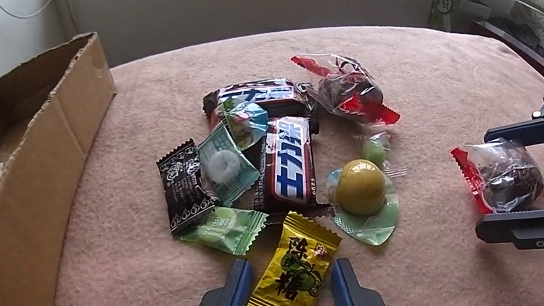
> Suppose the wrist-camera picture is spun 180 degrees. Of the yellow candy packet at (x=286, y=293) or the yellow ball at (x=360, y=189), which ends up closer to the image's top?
the yellow candy packet
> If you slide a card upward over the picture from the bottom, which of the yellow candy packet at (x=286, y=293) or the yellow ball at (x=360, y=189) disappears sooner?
the yellow candy packet
